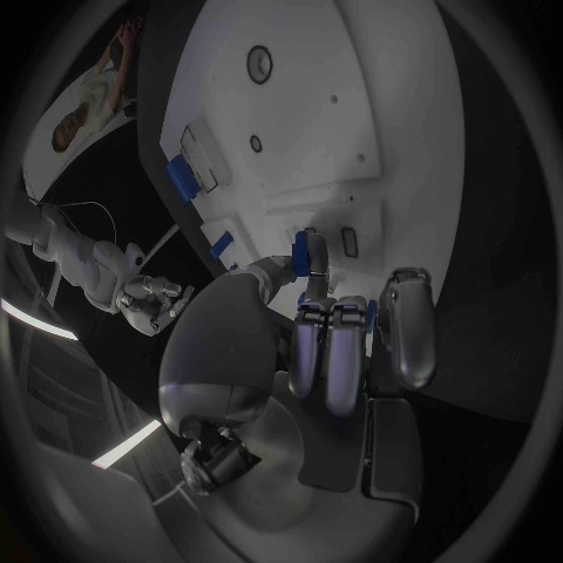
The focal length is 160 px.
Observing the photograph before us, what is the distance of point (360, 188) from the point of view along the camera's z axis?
96 millimetres

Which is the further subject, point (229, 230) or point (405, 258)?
point (229, 230)

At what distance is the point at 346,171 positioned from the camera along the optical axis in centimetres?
8.7

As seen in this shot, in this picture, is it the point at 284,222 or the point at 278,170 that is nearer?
the point at 278,170

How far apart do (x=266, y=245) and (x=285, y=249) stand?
0.147 feet

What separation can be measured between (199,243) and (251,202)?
0.380 m

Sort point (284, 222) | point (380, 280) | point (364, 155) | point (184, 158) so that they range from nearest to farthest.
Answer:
point (364, 155) → point (380, 280) → point (284, 222) → point (184, 158)

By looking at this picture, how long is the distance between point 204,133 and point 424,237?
218 millimetres

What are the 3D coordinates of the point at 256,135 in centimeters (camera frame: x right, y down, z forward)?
(-2.2, -9.5, 10.7)

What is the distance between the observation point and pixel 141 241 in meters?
0.980

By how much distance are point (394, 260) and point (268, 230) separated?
0.144m

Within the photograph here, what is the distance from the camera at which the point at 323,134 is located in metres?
0.080

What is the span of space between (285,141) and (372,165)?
0.199ft

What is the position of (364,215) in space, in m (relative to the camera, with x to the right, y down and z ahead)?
(0.055, -0.037, 0.098)

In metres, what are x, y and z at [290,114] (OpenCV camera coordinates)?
(0.004, -0.087, 0.082)

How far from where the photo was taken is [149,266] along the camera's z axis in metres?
0.953

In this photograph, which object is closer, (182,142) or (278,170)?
(278,170)

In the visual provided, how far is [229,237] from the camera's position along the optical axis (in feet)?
0.775

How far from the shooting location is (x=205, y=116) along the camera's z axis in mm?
127

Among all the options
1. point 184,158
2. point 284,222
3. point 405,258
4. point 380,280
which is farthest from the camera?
point 184,158

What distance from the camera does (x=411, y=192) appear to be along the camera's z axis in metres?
0.074

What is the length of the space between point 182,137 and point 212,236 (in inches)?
6.52

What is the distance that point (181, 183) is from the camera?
0.197 metres
